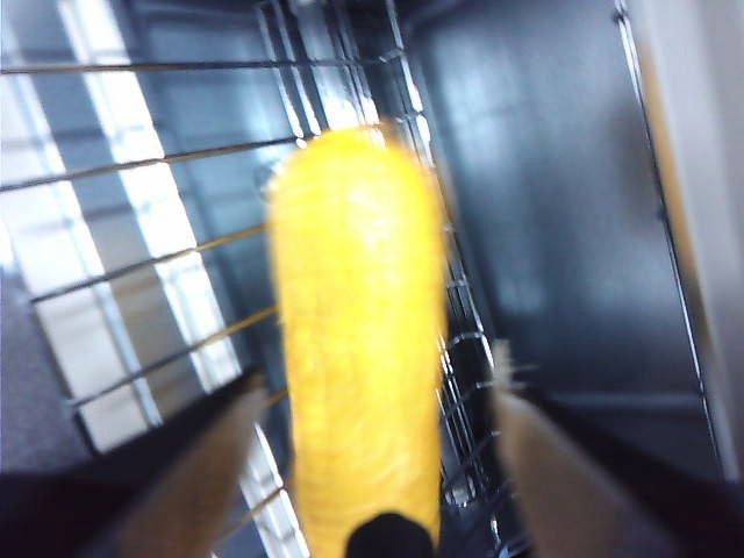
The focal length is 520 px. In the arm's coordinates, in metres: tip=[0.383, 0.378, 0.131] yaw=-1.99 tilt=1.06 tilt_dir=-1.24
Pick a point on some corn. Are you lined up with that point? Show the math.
Corn: pixel (362, 350)
Spot straight below the gripper: (380, 378)
Offset right in the image ≈ -0.007 m
Offset up in the image ≈ 0.007 m
Image right, in the arm's axes = (cos(yaw), sin(yaw)) = (cos(-1.99), sin(-1.99)) = (-0.407, -0.913)
Image up, in the arm's axes = (-sin(yaw), cos(yaw)) = (0.913, -0.407)
Move = offset right * image right + offset up * image up = -0.007 * (-0.407, -0.913) + 0.007 * (0.913, -0.407) = (0.009, 0.004) m
Goal = tip + move = (0.383, 0.378) + (0.009, 0.004) = (0.392, 0.382) m
Distance to move = sqrt(0.009^2 + 0.004^2) = 0.010 m
Lined up (within 0.02 m)? 0.010 < 0.02, so yes
